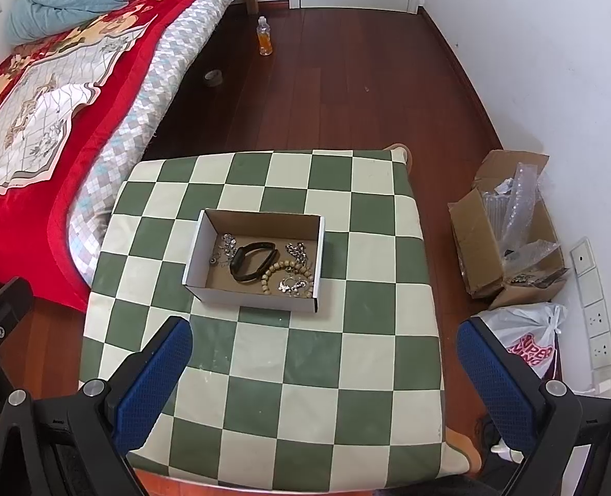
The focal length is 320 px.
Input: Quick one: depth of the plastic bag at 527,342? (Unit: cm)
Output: It's roughly 59.5 centimetres from the lens.
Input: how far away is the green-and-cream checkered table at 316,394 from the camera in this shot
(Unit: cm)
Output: The green-and-cream checkered table at 316,394 sits about 38.5 centimetres away.
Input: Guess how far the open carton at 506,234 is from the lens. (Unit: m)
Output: It's 0.812 metres away.
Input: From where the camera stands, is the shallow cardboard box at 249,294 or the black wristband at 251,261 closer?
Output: The shallow cardboard box is closer to the camera.
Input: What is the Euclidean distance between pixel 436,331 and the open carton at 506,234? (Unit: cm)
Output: Roughly 59.2 centimetres.
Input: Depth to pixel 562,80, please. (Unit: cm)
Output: It's 58.8 centimetres away.
